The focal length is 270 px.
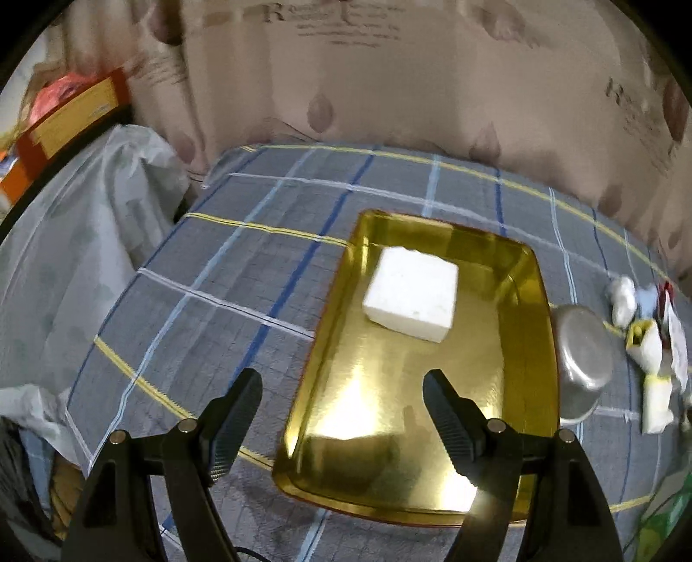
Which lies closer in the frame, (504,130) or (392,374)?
(392,374)

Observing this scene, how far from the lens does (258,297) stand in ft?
0.785

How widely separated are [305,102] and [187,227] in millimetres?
296

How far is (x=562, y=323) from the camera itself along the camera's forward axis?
6.61 inches

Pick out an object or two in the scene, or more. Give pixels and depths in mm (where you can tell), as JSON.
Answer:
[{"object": "white plastic bag", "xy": [87, 238]}, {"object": "orange box", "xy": [74, 117]}, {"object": "steel bowl", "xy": [582, 359]}, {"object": "white foam block", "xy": [411, 298], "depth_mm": 200}, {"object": "patterned curtain", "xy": [389, 87], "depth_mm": 304}, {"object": "gold tray", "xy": [536, 346], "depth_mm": 169}]

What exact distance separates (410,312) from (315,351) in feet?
0.254

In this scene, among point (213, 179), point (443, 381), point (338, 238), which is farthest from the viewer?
point (213, 179)

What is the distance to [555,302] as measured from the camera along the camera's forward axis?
8.76 inches

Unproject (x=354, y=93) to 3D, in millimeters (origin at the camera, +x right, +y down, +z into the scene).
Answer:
(20, -328, 333)

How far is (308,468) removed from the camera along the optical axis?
15.5 centimetres

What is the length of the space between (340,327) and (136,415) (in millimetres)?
209

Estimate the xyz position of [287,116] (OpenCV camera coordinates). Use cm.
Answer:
(-10.2, -34.1, 40.7)

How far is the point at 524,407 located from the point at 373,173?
0.343 m

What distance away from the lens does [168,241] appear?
29.6 centimetres

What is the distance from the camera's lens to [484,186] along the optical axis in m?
0.330

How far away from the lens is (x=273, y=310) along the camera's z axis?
231 mm

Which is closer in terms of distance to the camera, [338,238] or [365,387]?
[365,387]

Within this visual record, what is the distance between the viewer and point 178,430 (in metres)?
0.065
